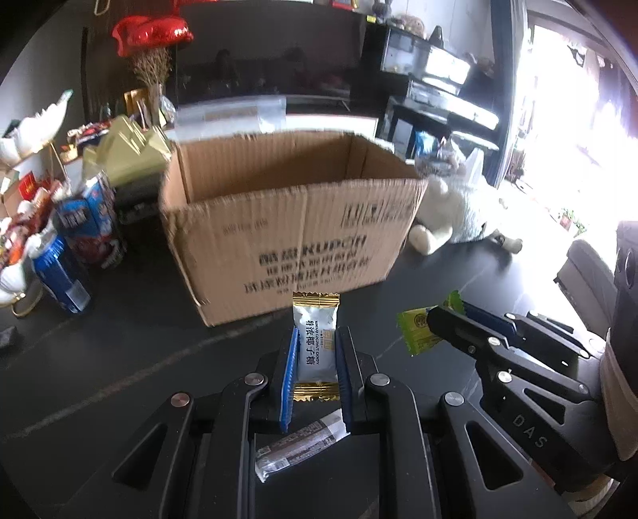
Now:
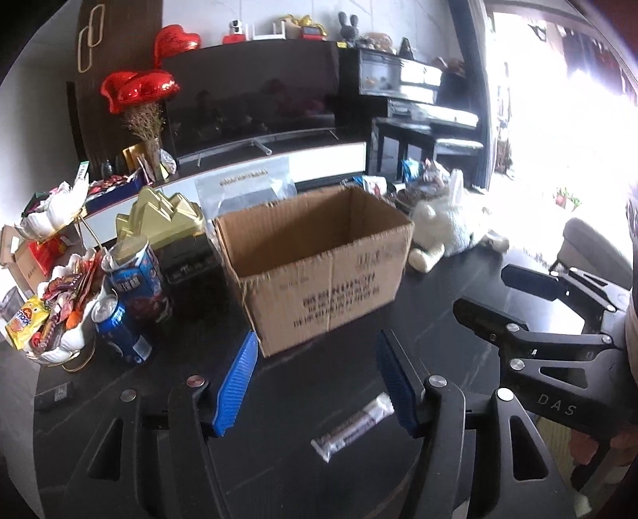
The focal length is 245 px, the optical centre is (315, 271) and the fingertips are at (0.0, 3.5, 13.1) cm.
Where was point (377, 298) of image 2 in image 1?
[364, 272]
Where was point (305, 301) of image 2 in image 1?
[262, 257]
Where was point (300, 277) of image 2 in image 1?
[256, 218]
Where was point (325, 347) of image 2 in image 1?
[287, 326]
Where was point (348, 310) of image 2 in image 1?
[323, 281]
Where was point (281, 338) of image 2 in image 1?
[227, 304]
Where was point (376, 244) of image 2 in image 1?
[374, 194]
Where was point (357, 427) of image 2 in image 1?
[309, 444]
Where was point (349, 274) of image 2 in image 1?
[329, 230]
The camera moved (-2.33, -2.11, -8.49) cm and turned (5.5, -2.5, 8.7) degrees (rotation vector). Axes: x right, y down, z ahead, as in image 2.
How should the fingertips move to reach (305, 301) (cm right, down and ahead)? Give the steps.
In image 1: (262, 257)
Lens distortion: small
Without the rotation = (262, 257) rotated by (-5.5, 2.5, -8.7) degrees = (273, 288)
Shift in x = 273 - 305 = -32 px
Pixels from centre = 273 - 315 = -42 px
Depth = (focal length · move right - pixels from centre · move ahead) / shift = (245 · (-2.33) - (-42) · (-8.49)) / (-32) = (-570.85 - 356.58) / (-32) = -927.43 / (-32) = 29.0 cm
Right of the camera = (x - centre x) · depth / focal length = (305 - 315) · 29.0 / 245 = -1.2 cm
Down from the camera = (y - centre y) · depth / focal length = (301 - 271) · 29.0 / 245 = 3.6 cm
From the fingertips = (right, down, depth) - fingertips = (-1.2, 3.6, 29.0) - (0.0, 3.5, 13.1) = (-1.2, 0.1, 15.9) cm
Would the fingertips close on that exact spot? no
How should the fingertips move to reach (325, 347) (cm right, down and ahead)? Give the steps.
In image 1: (287, 326)
Lens distortion: too large to triangulate
Depth by eye ≈ 33.9 cm
Right of the camera ≈ 1.5 cm
Down from the camera ≈ 10.8 cm
From the fingertips = (right, down, depth) - fingertips = (1.5, 10.8, 33.9) - (0.0, 3.5, 13.1) = (1.5, 7.3, 20.8) cm
Would the fingertips close on that exact spot? no
